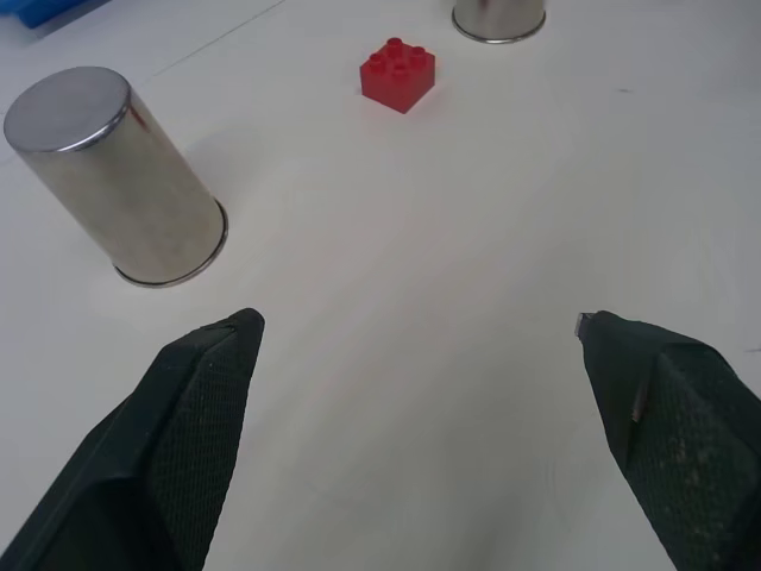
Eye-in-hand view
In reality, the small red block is 4.3 cm wide.
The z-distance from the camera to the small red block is 27.4 cm.
